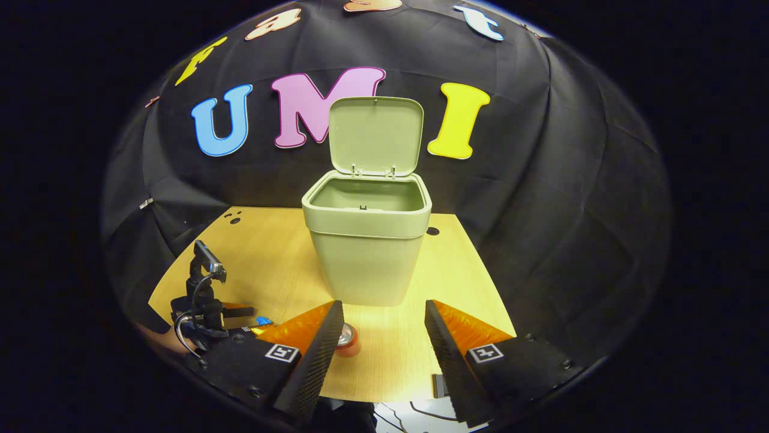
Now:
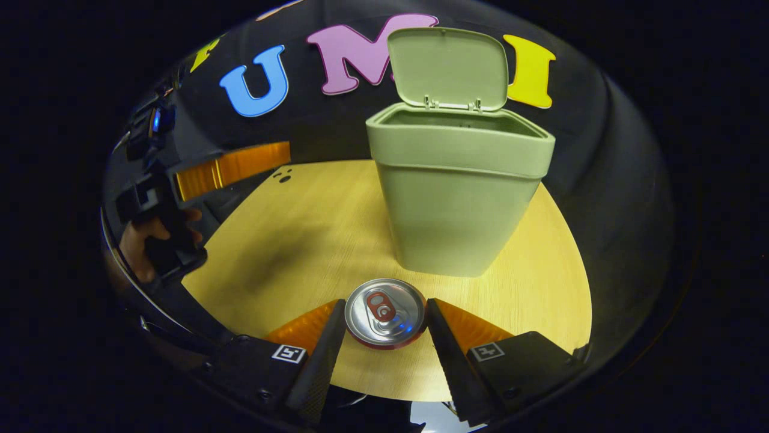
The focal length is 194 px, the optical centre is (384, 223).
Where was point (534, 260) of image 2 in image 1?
[448, 290]
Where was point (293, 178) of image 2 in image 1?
[242, 221]
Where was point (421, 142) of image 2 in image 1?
[336, 220]
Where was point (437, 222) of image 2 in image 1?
[353, 268]
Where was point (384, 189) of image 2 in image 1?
[315, 245]
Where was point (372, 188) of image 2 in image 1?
[310, 235]
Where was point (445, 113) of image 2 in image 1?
[366, 180]
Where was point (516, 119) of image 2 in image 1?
[418, 185]
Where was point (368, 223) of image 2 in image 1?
[308, 265]
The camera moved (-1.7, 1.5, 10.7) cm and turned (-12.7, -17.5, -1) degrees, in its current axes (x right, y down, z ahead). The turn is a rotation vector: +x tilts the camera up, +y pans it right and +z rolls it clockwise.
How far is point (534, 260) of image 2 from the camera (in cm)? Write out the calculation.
Same point in image 1: (448, 290)
Lens distortion: too large to triangulate
Depth by eye ≈ 30.0 cm
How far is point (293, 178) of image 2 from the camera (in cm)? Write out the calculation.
Same point in image 1: (242, 221)
Lens distortion: too large to triangulate
Depth by eye ≈ 69.3 cm
